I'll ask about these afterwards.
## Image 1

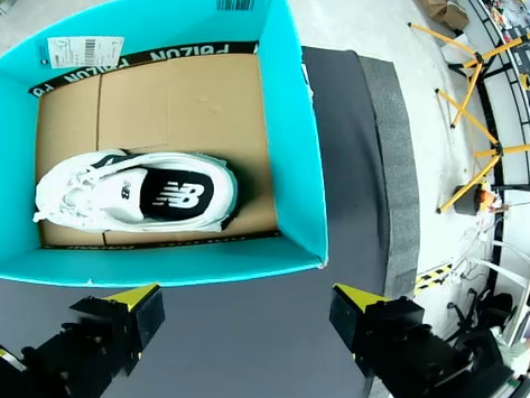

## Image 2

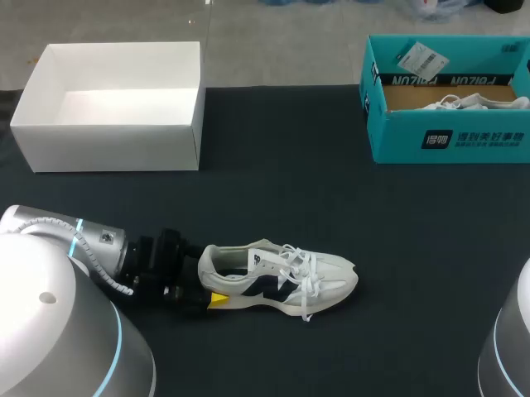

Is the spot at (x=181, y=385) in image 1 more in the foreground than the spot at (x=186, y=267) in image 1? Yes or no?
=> No.
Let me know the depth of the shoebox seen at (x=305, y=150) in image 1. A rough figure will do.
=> Around 20 centimeters.
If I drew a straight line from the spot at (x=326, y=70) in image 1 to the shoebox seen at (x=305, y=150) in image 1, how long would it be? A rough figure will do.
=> Around 24 centimeters.
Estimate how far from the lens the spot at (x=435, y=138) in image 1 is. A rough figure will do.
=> Around 132 centimeters.
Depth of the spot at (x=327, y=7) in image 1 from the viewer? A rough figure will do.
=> Around 118 centimeters.
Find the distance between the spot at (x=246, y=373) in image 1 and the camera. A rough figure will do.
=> Around 33 centimeters.
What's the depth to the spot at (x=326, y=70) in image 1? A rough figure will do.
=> Around 35 centimeters.
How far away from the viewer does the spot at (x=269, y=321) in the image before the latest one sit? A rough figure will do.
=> Around 33 centimeters.
